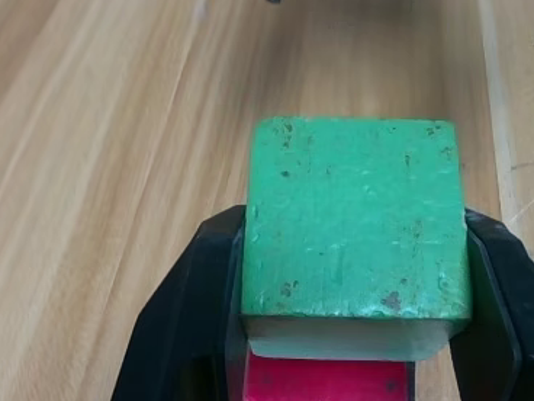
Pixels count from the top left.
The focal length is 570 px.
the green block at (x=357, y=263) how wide about 3.8 centimeters
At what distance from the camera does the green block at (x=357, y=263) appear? about 9.5 centimeters
